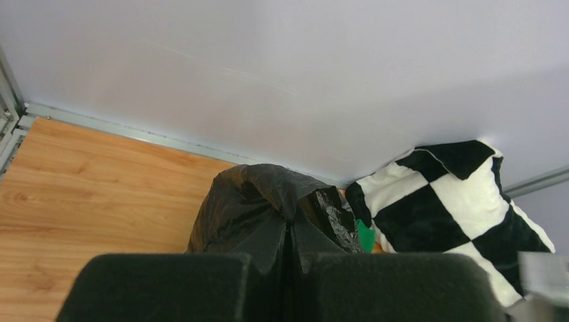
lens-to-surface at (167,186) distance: 57.5 cm
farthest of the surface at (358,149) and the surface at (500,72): The surface at (358,149)
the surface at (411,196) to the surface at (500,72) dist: 30.8 cm
